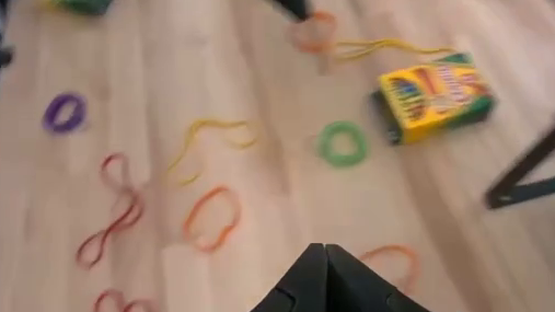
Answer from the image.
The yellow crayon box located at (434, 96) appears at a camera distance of 35cm.
